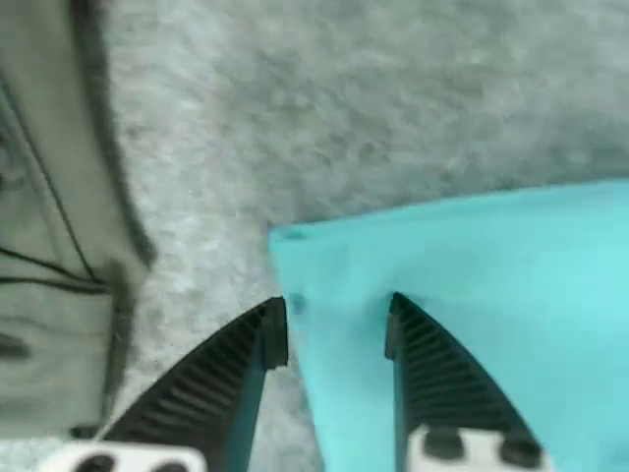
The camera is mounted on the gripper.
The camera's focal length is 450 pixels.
distance camera the surface at (15,98)
A. 0.123 meters B. 0.203 meters C. 0.075 meters D. 0.336 meters
A
how far away is the teal shirt seen at (472,256) from the camera in this shot
A. 0.257 meters B. 0.074 meters C. 0.138 meters D. 0.479 meters
C
The surface at (302,32) to the teal shirt seen at (472,256), how far?
A. 0.044 meters B. 0.012 meters C. 0.023 meters D. 0.082 meters
D
From where this photo was taken, how far away is the surface at (230,130)?
A. 0.069 meters B. 0.134 meters
B
quick q: the surface at (591,248) farther from cam than the surface at (120,371)?
A. Yes B. No
B
Which is farther from the spot the photo was taken from, the surface at (161,221) or the surface at (302,32)?
A. the surface at (161,221) B. the surface at (302,32)
A
